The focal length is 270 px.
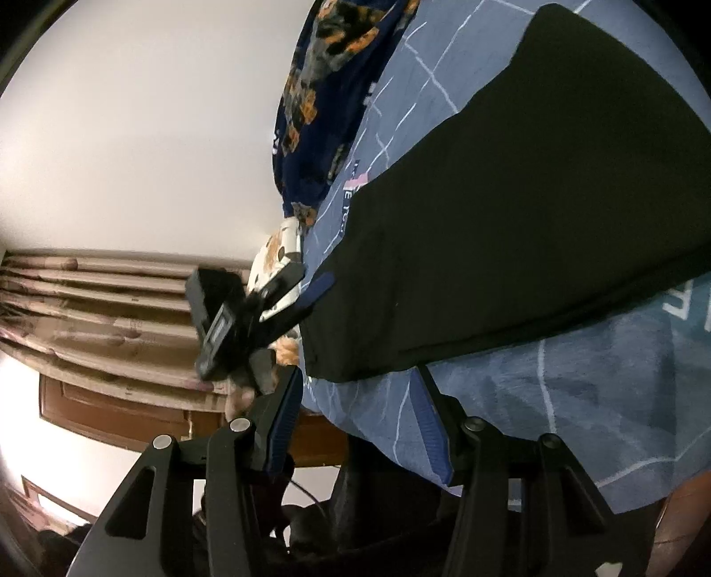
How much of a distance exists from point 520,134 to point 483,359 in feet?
0.434

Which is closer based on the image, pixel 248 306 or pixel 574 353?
pixel 574 353

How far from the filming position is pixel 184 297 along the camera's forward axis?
1093 millimetres

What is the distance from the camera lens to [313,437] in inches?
45.77

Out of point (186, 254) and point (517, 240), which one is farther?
point (186, 254)

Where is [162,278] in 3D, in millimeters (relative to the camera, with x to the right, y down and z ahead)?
(-917, -104, 1073)

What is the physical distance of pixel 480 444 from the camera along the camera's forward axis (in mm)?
66

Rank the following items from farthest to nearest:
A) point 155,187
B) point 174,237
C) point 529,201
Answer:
point 174,237 > point 155,187 > point 529,201

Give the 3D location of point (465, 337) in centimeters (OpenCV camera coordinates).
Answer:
(6.7, 2.3, 15.4)

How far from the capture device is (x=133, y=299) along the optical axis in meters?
0.963

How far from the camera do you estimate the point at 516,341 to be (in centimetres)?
12.0

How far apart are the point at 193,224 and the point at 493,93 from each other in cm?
113.6

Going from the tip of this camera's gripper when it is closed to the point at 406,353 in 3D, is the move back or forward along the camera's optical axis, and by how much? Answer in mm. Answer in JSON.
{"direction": "forward", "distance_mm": 85}

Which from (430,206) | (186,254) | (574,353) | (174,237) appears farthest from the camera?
(186,254)

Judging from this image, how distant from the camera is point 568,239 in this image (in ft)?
0.308

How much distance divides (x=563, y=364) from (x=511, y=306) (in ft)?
0.139

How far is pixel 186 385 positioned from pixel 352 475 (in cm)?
99.7

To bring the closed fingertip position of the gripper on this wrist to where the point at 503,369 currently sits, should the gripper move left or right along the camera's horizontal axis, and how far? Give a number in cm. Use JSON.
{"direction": "right", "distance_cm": 7.7}

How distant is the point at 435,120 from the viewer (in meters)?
0.209

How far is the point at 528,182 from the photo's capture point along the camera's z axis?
0.114 m

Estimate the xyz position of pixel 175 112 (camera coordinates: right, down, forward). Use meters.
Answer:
(-0.486, -0.511, 0.487)

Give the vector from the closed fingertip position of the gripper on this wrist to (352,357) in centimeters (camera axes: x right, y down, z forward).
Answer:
(-0.3, 3.0, 18.4)

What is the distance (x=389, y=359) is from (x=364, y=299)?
0.258ft

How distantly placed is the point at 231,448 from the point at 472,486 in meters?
0.067

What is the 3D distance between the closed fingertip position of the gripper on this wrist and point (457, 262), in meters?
0.098

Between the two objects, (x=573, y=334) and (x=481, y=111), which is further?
(x=481, y=111)

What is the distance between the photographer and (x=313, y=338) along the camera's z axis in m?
0.460
